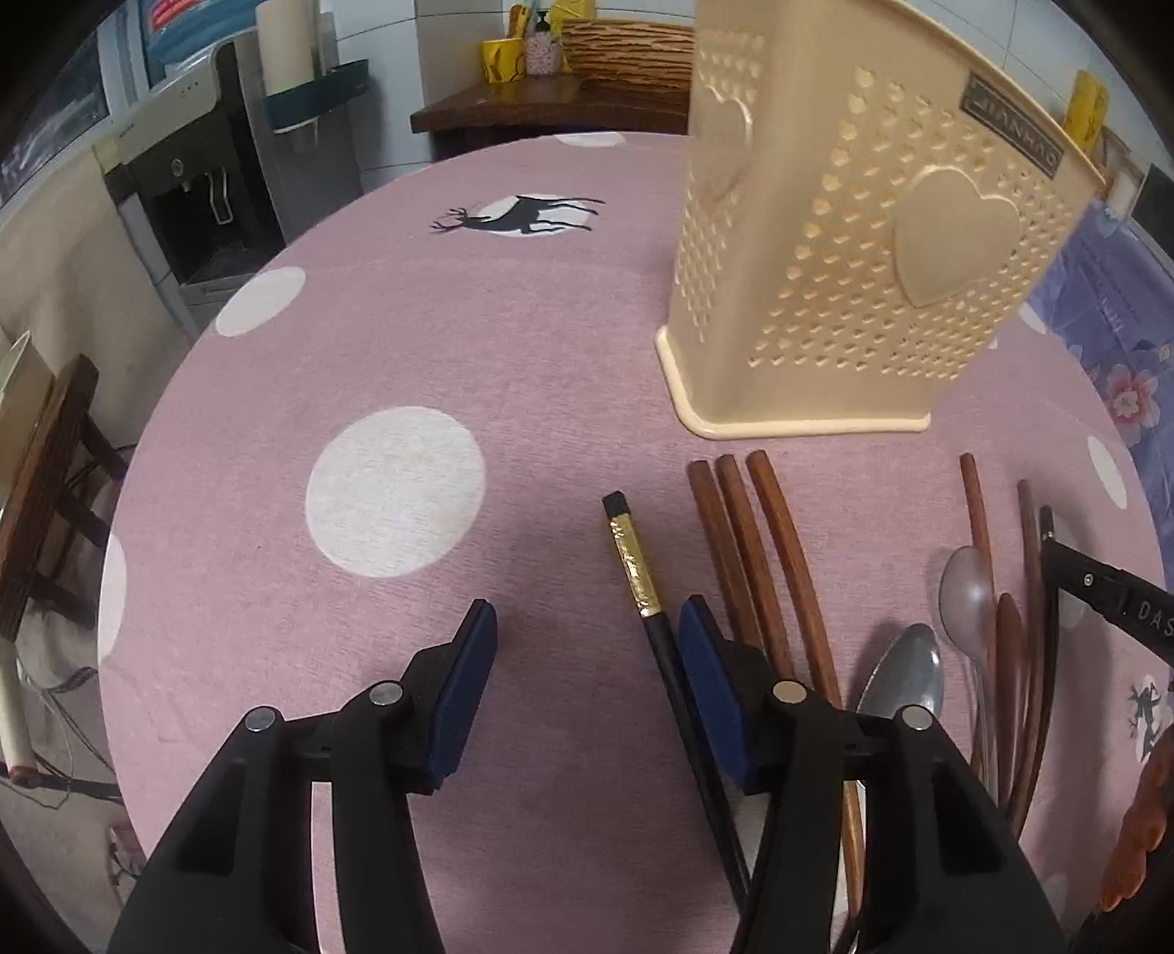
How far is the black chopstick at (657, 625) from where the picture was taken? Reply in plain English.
The camera is 12.4 centimeters from the black chopstick at (657, 625).
